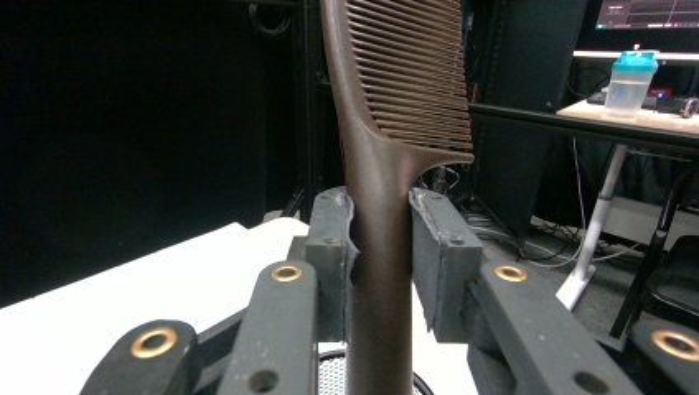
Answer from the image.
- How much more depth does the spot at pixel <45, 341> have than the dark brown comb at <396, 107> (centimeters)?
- around 22.3 centimeters
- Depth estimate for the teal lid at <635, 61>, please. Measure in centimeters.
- around 86.0 centimeters
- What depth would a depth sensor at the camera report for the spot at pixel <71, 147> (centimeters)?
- around 94.5 centimeters
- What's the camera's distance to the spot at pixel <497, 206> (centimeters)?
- around 173.0 centimeters
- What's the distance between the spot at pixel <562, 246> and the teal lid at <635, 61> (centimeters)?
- around 104.6 centimeters
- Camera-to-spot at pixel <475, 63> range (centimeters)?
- around 181.2 centimeters
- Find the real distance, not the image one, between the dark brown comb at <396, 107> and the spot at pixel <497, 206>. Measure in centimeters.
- around 177.1 centimeters
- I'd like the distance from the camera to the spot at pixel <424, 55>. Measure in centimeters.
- around 11.7 centimeters
